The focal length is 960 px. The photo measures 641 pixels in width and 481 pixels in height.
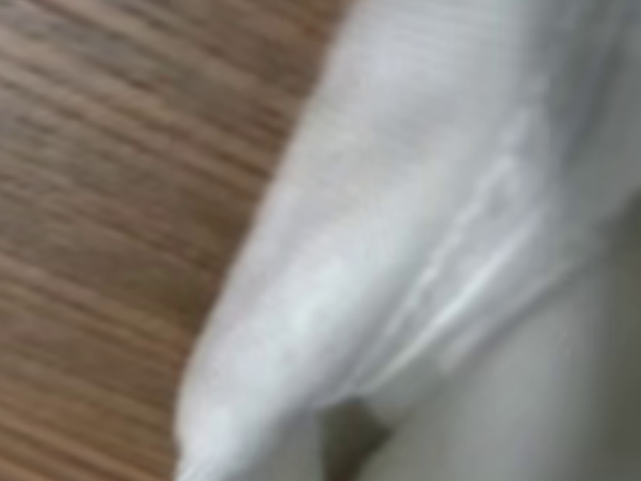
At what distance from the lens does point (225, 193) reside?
7.0 cm

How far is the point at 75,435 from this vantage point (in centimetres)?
9.9

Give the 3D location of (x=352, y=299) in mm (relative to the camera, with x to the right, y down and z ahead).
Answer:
(2, 4, 70)

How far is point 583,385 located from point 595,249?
11 mm

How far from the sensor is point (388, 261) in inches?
2.64

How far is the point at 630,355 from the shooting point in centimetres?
6.6

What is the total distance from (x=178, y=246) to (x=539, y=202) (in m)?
0.029

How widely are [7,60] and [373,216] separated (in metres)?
0.027

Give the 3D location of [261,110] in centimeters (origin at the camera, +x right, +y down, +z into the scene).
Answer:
(-0.4, -0.9, 6.4)

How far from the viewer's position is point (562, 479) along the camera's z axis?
2.92 inches

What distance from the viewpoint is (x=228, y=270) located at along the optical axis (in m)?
0.075

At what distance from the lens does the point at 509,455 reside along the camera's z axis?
0.075 meters

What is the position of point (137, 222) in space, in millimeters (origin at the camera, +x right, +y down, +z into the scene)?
(-14, -1, 74)

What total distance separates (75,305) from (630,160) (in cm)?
4.8

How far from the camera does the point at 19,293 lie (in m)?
0.084

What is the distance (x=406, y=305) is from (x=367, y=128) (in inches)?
0.58

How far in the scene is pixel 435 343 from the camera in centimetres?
7.2

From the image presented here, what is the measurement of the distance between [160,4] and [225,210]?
0.68 inches
